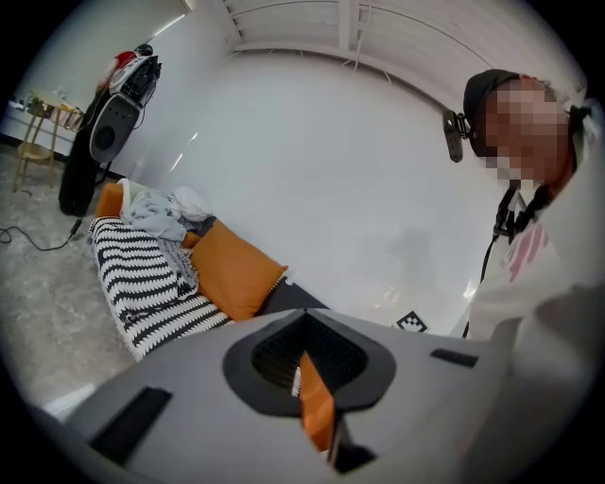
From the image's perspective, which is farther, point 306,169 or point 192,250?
point 306,169

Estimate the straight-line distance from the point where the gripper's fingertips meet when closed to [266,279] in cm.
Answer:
62.4

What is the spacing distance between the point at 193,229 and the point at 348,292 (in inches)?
42.19

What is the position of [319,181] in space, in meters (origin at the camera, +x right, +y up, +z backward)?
(0.099, 0.381, -0.880)

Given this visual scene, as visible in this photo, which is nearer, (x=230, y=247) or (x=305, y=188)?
(x=230, y=247)

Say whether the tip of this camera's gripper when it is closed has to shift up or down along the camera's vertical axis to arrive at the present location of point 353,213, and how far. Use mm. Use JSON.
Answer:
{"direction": "up", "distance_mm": 218}

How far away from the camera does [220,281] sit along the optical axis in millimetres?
622

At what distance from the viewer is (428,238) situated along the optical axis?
773mm

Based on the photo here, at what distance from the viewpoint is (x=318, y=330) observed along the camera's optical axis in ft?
0.294

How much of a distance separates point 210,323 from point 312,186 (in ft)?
3.003

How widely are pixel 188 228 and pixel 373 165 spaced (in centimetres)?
128.3

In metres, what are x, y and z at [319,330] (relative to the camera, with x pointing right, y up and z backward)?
(0.010, -0.063, -0.089)

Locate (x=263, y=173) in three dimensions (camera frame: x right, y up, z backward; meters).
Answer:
(-0.291, 0.467, -0.930)

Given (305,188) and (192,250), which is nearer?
(192,250)

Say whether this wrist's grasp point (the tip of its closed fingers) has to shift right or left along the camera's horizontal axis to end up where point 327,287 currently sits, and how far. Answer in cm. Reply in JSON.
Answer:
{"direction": "right", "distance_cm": 13.0}

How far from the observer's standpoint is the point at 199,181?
39.39 inches

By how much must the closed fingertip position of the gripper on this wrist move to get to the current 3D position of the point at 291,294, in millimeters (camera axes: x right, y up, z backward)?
(-82, -256, -665)

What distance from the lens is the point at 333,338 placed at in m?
0.076

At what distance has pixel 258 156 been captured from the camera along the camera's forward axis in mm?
944

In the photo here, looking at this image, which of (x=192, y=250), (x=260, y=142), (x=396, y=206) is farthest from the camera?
(x=260, y=142)

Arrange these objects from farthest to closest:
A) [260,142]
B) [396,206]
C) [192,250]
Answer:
1. [260,142]
2. [396,206]
3. [192,250]

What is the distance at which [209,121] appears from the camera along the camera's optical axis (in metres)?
1.048

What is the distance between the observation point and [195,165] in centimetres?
102.3

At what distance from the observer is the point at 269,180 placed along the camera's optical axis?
0.920m

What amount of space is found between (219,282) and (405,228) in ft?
3.613

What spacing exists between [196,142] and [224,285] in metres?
1.438

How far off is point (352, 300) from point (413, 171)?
0.974 metres
